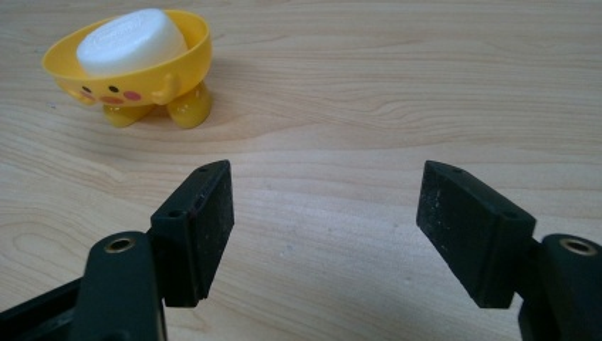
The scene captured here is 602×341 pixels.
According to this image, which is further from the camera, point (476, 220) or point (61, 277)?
point (61, 277)

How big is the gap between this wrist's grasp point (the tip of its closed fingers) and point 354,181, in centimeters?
6.7

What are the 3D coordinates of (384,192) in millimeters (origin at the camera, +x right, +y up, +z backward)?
(46, -12, -168)

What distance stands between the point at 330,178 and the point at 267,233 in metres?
0.048

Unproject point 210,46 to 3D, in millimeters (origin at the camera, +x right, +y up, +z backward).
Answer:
(-58, 80, -198)

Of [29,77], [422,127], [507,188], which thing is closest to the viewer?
[507,188]

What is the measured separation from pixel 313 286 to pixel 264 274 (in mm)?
25

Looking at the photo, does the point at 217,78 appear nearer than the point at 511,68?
No

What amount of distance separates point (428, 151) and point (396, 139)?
0.019 m

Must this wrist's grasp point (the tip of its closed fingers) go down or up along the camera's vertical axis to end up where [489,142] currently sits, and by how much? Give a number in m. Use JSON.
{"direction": "up", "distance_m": 0.022}

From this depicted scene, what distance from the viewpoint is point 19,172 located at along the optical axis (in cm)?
23.5

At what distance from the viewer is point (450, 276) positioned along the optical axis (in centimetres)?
13.9

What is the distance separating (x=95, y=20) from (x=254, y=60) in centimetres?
25.2

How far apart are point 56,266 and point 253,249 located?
12.1cm

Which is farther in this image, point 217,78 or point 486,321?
point 217,78

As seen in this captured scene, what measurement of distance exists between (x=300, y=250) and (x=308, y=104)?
10.6 cm

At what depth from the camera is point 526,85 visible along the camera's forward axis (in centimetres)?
19.3

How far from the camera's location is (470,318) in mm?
128

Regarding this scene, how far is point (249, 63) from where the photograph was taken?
26.1 cm

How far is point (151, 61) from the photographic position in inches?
7.36

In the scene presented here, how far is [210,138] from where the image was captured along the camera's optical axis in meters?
0.217

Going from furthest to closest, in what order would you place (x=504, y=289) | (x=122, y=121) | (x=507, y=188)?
(x=122, y=121) > (x=507, y=188) > (x=504, y=289)

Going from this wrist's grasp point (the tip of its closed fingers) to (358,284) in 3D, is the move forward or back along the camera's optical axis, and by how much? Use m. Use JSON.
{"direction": "forward", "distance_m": 0.031}

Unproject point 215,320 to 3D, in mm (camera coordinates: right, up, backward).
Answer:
(-41, -72, -146)

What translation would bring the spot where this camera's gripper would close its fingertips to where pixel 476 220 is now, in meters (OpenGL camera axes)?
(0.034, -0.006, 0.037)

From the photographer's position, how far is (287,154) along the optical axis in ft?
0.643

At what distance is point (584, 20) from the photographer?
21.7 cm
